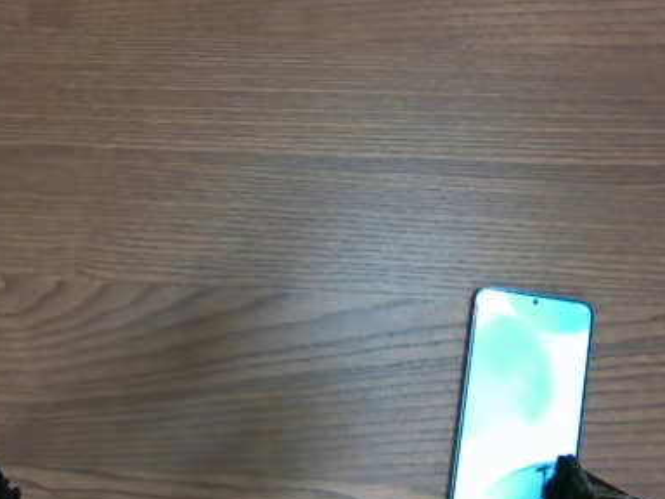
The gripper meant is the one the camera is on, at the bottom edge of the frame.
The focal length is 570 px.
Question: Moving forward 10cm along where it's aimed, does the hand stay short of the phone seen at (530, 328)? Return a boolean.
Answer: True

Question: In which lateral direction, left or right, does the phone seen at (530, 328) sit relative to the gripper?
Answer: With respect to the fingers, the phone seen at (530, 328) is located on the right.

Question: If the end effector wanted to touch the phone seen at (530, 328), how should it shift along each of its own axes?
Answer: The hand-frame displacement from the fingertips to the phone seen at (530, 328) is 15.6cm right, 10.2cm down and 23.9cm forward.

